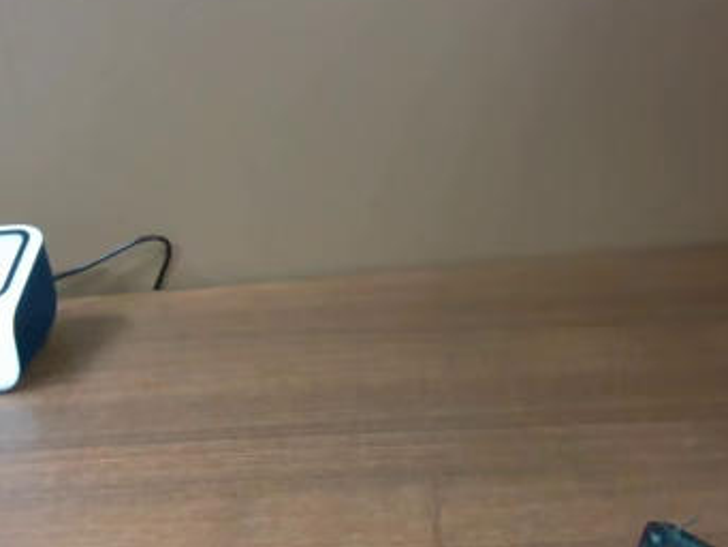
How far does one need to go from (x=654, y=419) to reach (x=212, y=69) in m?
0.412

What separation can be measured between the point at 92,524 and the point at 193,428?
0.299 ft

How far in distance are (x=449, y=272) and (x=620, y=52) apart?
0.738ft

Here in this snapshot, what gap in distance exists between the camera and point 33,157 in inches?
22.61

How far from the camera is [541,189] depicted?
62.8 cm

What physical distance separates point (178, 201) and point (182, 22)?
0.149m

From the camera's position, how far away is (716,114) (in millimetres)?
615

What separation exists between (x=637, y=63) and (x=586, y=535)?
0.407 m

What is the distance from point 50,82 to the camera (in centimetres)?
55.2

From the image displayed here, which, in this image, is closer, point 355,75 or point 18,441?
point 18,441

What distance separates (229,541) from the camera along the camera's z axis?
1.116ft

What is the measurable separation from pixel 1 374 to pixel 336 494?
265 mm

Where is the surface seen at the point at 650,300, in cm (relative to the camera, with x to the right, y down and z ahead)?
(22.2, 2.2, 56.4)

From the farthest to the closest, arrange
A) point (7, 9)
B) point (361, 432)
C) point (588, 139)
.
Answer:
point (588, 139), point (7, 9), point (361, 432)

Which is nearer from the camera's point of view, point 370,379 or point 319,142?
point 370,379

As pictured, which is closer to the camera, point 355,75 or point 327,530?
point 327,530

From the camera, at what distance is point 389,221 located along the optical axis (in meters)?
0.626

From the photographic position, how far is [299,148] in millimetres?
593

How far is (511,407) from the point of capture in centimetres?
43.9

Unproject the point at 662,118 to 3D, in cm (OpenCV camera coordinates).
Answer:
(25.0, -13.0, 61.3)

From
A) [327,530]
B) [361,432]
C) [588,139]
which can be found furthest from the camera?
[588,139]

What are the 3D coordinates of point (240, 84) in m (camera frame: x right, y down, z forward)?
(-0.103, -0.155, 0.568)

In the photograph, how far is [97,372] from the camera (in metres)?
0.495
